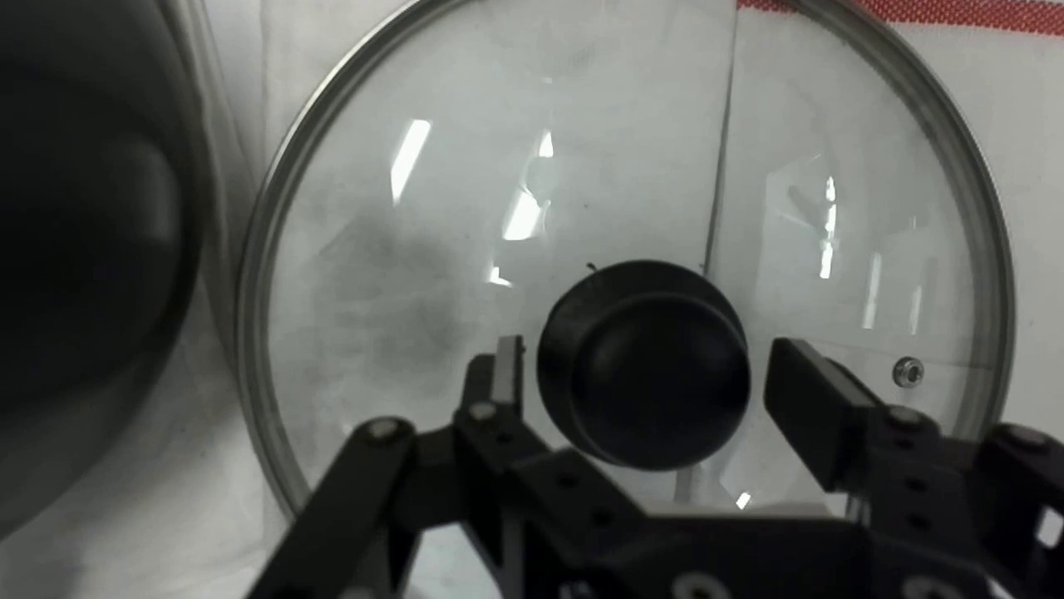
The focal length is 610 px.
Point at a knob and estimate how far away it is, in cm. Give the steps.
Position in the image: (657, 383)
Edges: (537, 365), (749, 365)
Size in pixels = 749 - 537 = 212 px
Physical size ≈ 5.7 cm
Depth = focal length · physical size / size in pixels = 610 · 5.7 / 212 = 16.4 cm
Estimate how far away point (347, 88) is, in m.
0.20
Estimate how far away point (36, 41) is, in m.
0.12
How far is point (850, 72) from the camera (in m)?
0.20
